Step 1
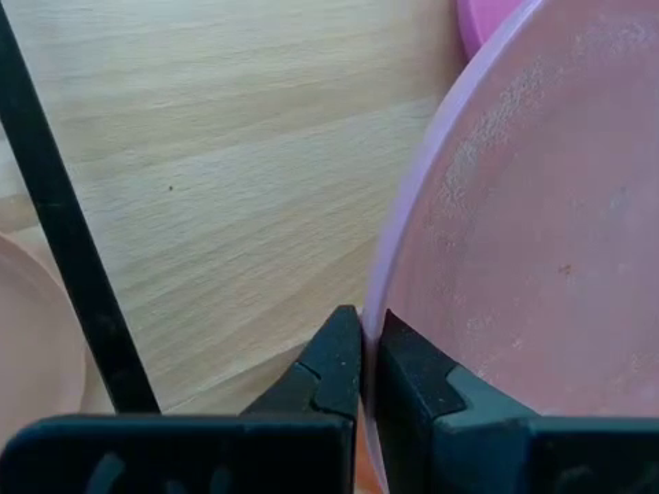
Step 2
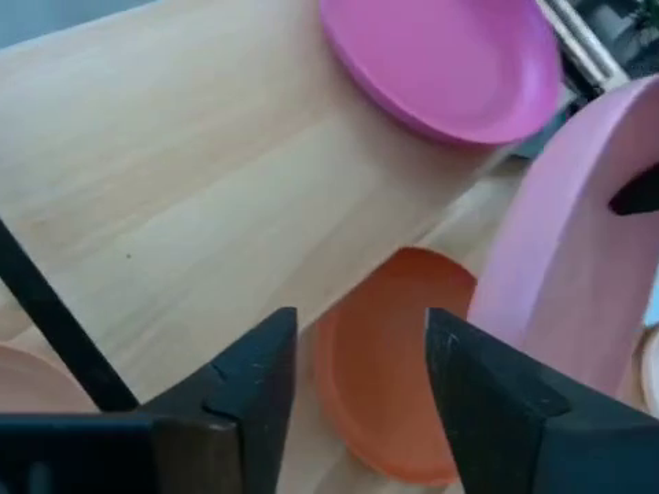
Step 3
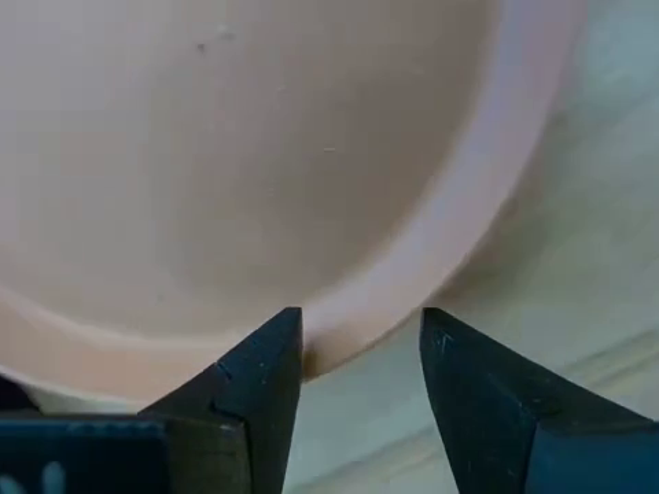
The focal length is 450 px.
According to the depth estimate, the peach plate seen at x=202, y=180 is 11.4 centimeters from the camera.
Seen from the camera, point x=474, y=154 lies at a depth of 10.4 centimeters.
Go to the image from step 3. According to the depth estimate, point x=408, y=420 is 12.9 centimeters from the camera.
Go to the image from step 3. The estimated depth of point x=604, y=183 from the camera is 10.4 centimeters.
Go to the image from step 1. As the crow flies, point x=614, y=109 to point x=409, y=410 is 11.2 centimeters.
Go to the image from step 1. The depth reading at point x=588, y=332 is 15.7 centimeters.
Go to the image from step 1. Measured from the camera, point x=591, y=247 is 14.5 centimeters away.
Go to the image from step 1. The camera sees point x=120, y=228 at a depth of 16.4 centimeters.
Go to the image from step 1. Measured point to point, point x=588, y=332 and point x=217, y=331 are 13.7 centimeters apart.
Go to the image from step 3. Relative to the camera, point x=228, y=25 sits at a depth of 10.2 centimeters.
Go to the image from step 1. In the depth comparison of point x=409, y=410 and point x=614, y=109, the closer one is point x=409, y=410.
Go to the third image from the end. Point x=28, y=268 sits 26.3 centimeters from the camera.
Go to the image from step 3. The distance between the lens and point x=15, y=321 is 12.7 centimeters.
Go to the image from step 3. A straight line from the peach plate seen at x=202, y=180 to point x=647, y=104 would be 10.5 centimeters long.
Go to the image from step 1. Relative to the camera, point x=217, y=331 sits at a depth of 17.4 centimeters.
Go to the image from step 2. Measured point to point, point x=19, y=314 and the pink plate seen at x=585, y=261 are 36.3 centimeters apart.
